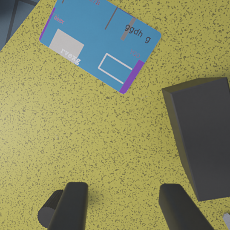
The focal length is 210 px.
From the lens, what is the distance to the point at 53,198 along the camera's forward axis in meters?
0.176

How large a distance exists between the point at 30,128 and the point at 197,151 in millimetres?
141

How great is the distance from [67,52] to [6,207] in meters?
0.166

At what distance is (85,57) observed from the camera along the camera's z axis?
16.6 cm

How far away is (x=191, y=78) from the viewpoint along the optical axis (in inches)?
6.28

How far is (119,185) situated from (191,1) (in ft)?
0.511

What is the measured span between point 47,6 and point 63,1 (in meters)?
0.014

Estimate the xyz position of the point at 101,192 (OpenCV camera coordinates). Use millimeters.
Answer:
(-12, 70, 186)

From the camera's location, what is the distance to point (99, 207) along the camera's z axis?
189 millimetres

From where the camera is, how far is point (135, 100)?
168 millimetres

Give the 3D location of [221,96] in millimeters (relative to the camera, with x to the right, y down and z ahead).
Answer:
(53, -9, 106)

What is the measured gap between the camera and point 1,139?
0.191 m

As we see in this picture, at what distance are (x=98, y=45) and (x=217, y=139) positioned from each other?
109mm

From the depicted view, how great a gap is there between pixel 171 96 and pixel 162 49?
0.064 m

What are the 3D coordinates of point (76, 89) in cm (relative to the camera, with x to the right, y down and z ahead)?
(-3.2, -2.2, 17.3)

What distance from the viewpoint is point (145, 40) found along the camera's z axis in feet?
0.519

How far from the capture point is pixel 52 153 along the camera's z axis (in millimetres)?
186

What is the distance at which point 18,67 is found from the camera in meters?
0.177
